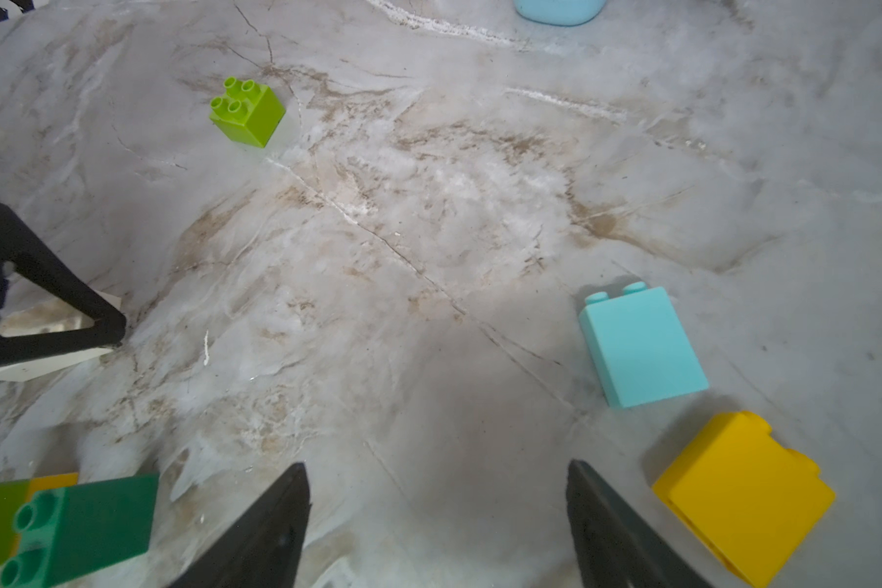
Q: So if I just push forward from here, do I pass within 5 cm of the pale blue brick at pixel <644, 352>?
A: nope
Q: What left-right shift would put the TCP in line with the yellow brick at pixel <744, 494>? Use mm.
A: right by 99 mm
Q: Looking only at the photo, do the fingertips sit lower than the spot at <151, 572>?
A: nope
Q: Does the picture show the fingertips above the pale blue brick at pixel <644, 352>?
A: nope
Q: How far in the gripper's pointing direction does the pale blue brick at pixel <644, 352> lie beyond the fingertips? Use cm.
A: 4.2 cm
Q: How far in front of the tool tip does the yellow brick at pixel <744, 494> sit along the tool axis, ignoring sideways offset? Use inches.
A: 0.3 in
